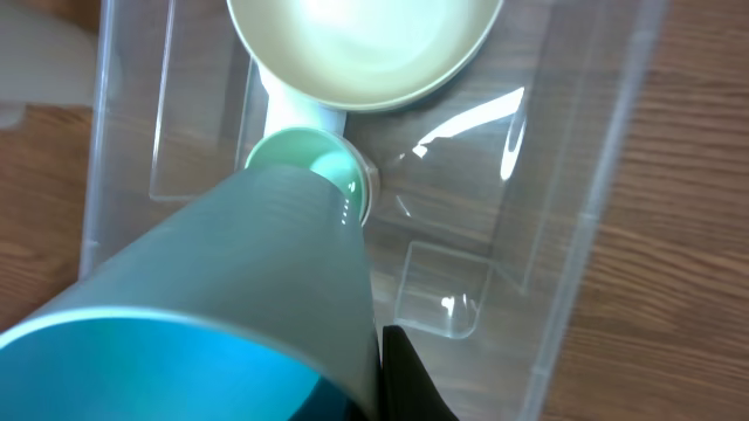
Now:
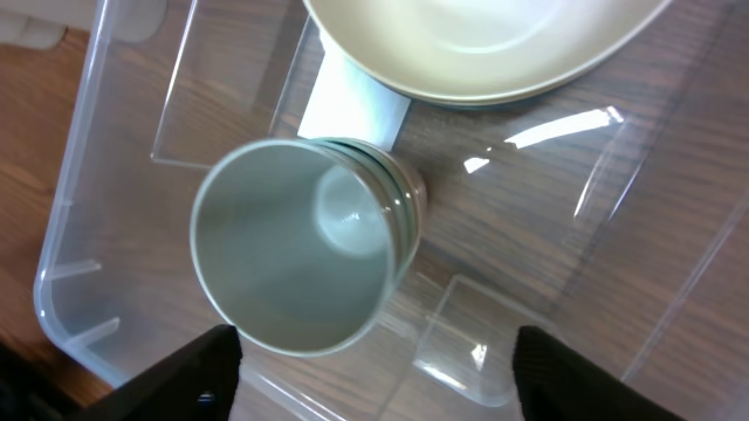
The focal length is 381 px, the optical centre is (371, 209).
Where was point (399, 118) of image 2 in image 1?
[341, 128]
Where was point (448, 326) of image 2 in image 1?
[416, 284]
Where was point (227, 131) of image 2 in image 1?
[200, 167]
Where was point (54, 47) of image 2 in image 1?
[19, 124]
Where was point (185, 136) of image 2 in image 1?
[162, 179]
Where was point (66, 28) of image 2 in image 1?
[27, 105]
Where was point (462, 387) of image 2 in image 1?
[438, 330]
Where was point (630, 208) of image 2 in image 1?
[525, 161]
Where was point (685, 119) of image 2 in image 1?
[546, 89]
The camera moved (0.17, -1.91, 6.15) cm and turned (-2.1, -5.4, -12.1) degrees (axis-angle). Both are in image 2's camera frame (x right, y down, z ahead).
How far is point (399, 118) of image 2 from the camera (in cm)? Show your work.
In image 1: (341, 128)
Lens distortion: small
With the camera's turn undone = (341, 128) rotated by (2.1, 5.4, 12.1) degrees = (396, 113)
Disparity in y = 113 − 118 = -5 px, too small to triangulate
Depth by eye ≈ 26.0 cm
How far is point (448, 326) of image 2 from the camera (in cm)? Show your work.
In image 1: (416, 284)
Lens distortion: small
With the camera's turn undone = (416, 284) rotated by (2.1, 5.4, 12.1) degrees = (437, 282)
Disparity in y = 282 − 326 = -44 px
Pixels from centre = 282 − 209 = 73 px
Depth = (focal length × move down − pixels from centre × move ahead) / disparity = (381 × (-1.91) − 73 × 6.15) / (-44) = (-727.71 − 448.95) / (-44) = -1176.66 / (-44) = 26.7 cm
